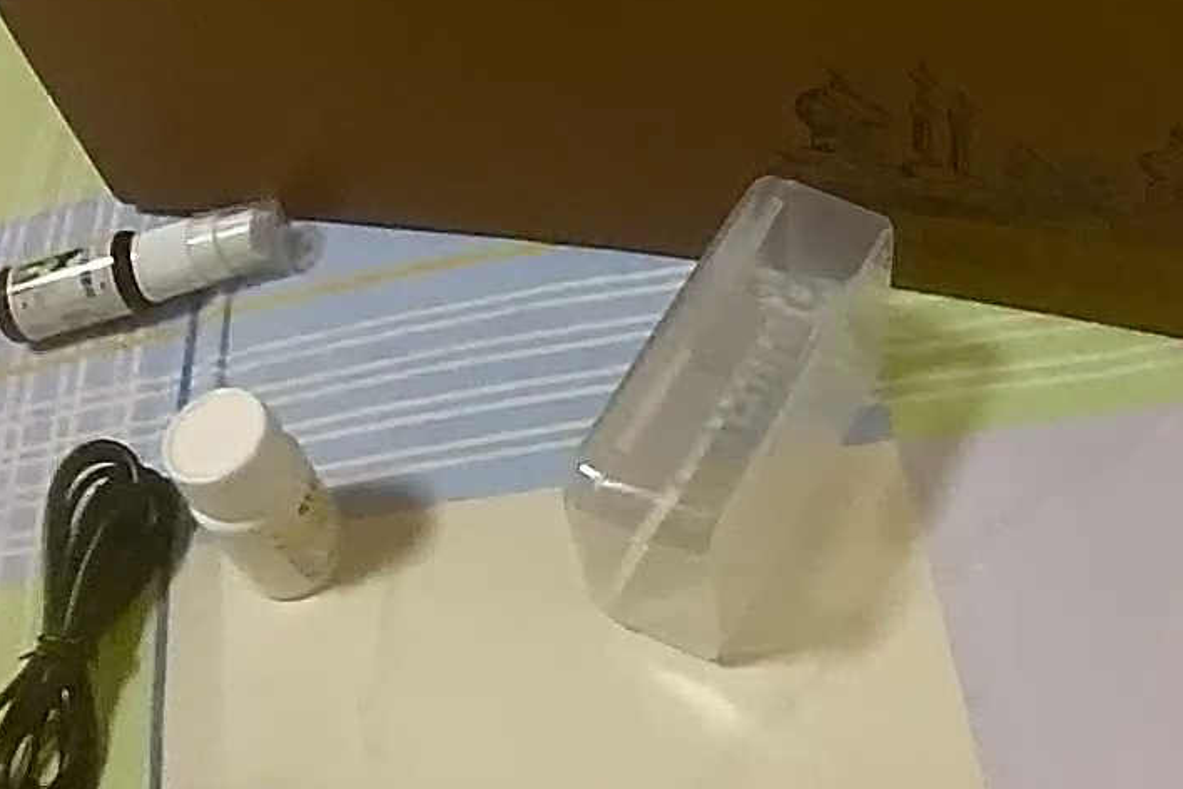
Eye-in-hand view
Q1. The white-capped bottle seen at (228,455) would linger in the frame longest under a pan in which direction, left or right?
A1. left

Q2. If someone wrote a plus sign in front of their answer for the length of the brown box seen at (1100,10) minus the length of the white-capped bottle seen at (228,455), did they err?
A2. no

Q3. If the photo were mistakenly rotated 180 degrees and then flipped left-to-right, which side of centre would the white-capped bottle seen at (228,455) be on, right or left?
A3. left

